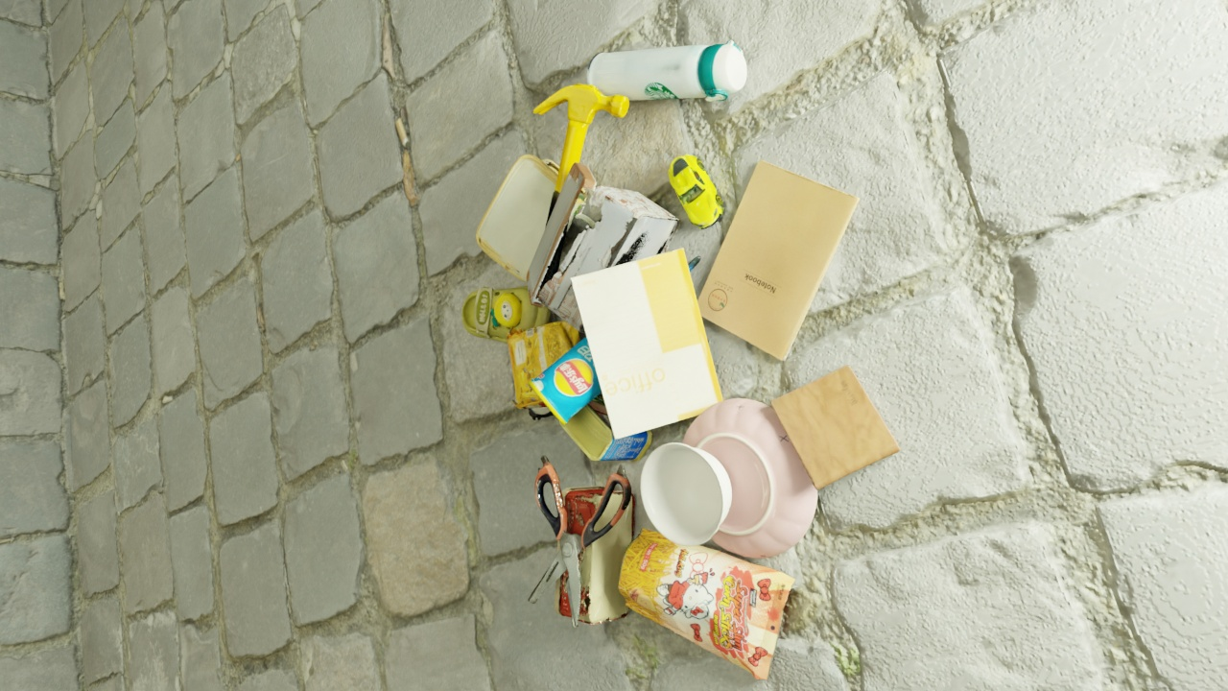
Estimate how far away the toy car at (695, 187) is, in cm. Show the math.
Edges: (677, 156), (713, 225)
Actual size ~ 9.9 cm
Apparent size = sqrt((713 - 677)**2 + (225 - 156)**2) = 78 px
Focal length ~ 880 px
Depth = focal length * actual size / apparent size = 880 * 9.9 / 78 = 111.7 cm
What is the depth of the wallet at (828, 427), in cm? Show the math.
Edges: (811, 381), (858, 470)
Actual size ~ 11.1 cm
Apparent size = sqrt((858 - 811)**2 + (470 - 381)**2) = 101 px
Depth = focal length * actual size / apparent size = 880 * 11.1 / 101 = 96.7 cm
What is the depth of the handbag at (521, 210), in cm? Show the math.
Edges: (538, 157), (500, 265)
Actual size ~ 16.8 cm
Apparent size = sqrt((538 - 500)**2 + (265 - 157)**2) = 114 px
Depth = focal length * actual size / apparent size = 880 * 16.8 / 114 = 129.7 cm
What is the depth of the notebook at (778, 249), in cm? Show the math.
Edges: (809, 179), (739, 337)
Actual size ~ 21.0 cm
Apparent size = sqrt((809 - 739)**2 + (337 - 179)**2) = 173 px
Depth = focal length * actual size / apparent size = 880 * 21.0 / 173 = 106.8 cm
